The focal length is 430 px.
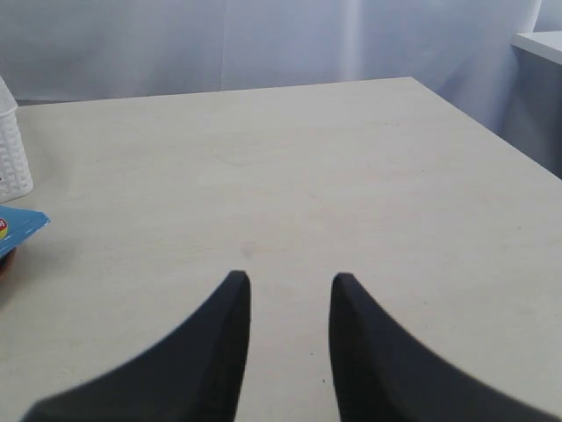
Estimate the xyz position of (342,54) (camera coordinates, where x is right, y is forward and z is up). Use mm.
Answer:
(127, 878, 282)

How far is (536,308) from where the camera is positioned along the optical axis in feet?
1.09

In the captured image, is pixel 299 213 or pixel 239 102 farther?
pixel 239 102

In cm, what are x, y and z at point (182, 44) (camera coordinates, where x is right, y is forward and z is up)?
(-18.6, 82.5, 28.3)

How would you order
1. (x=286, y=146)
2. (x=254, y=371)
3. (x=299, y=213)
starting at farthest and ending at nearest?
(x=286, y=146) > (x=299, y=213) > (x=254, y=371)

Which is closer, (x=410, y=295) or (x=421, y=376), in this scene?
(x=421, y=376)

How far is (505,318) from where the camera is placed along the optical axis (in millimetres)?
324

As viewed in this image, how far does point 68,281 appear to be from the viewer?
346 millimetres

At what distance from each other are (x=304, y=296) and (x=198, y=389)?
282 millimetres

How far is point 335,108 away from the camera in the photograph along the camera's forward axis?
62.0 centimetres

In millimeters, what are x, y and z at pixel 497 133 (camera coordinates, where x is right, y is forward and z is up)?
(544, 1094, 152)

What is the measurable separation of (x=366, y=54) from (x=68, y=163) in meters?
0.63

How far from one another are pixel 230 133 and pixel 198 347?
491 mm

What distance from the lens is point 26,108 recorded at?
59.9 centimetres

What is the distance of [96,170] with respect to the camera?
0.48 meters

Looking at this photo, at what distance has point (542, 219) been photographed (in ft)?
1.38

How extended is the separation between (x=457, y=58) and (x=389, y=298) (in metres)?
0.78

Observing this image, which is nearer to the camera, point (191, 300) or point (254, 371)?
point (254, 371)

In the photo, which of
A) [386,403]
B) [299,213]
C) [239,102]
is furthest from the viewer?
[239,102]

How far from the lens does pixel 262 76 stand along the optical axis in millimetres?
870

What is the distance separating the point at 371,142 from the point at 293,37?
1.277 feet

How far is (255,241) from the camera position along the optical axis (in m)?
0.39

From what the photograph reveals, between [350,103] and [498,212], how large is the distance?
278 millimetres
